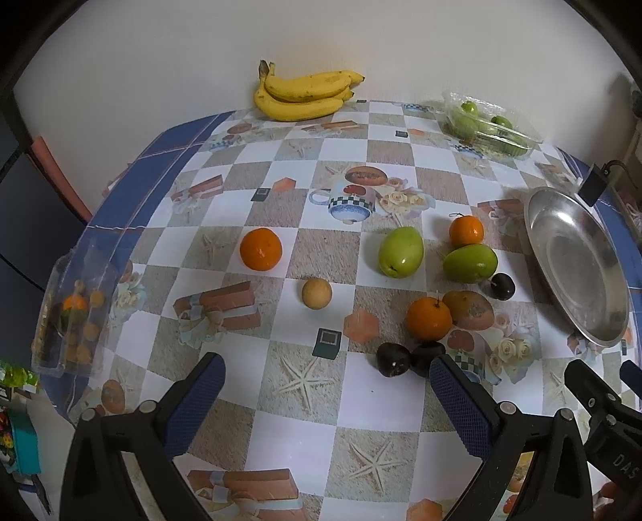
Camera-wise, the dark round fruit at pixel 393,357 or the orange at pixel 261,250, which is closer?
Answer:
The dark round fruit is the nearer one.
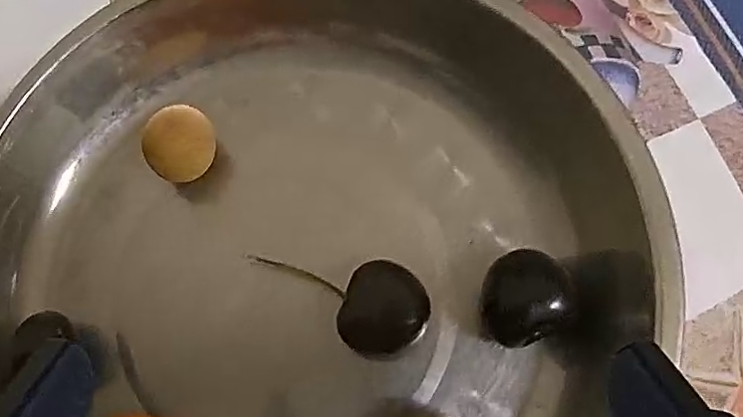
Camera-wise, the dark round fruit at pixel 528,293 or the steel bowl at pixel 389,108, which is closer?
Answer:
The dark round fruit is the nearer one.
